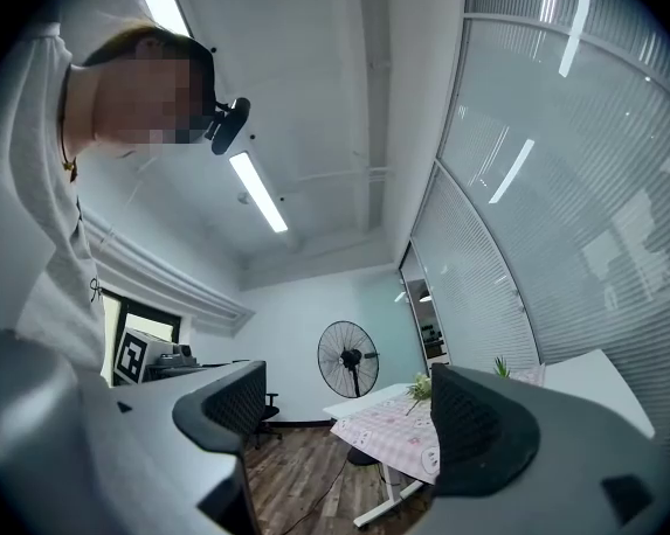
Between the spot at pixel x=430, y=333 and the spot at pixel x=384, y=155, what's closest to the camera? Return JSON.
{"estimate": "spot at pixel x=384, y=155"}
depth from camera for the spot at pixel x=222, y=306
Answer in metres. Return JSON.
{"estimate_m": 2.56}
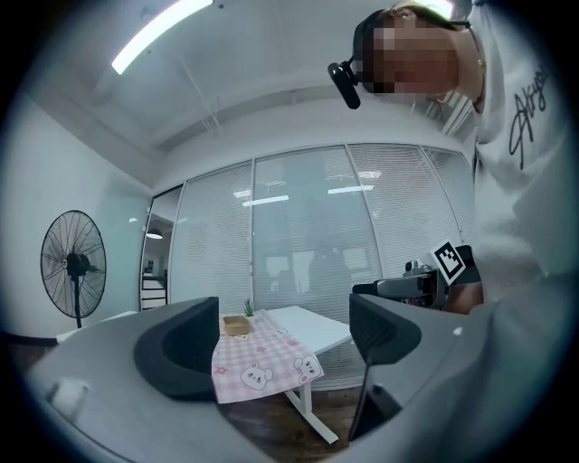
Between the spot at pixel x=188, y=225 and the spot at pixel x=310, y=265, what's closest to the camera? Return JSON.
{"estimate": "spot at pixel x=310, y=265"}
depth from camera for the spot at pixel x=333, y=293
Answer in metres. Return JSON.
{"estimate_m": 1.00}
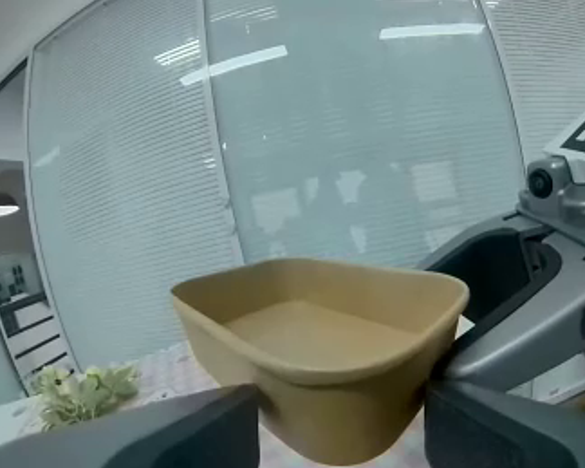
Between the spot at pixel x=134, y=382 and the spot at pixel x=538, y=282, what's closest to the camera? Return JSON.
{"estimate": "spot at pixel x=538, y=282"}
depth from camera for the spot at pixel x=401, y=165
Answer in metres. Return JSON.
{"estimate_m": 0.86}
